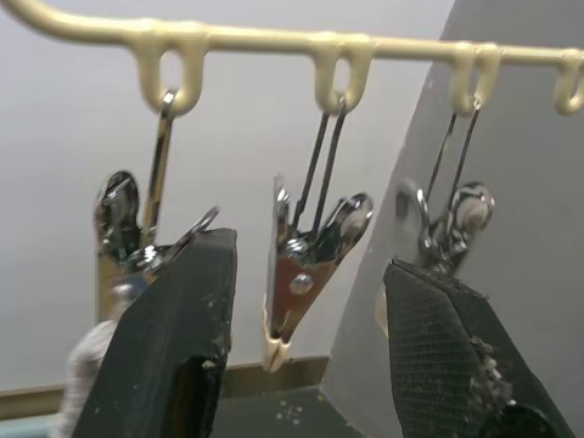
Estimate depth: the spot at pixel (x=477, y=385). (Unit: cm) Estimated at 6.7 centimetres.
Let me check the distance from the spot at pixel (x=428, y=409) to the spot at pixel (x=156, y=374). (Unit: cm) About 4.4 centimetres, straight-line.
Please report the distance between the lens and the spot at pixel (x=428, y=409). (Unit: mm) Roughly 77 millimetres from the viewpoint.
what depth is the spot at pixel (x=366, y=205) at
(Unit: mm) The spot at pixel (x=366, y=205) sits about 165 millimetres away.
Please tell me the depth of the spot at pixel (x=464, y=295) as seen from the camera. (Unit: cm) Its depth is about 8.2 centimetres.
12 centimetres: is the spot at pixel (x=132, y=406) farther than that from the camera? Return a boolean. false
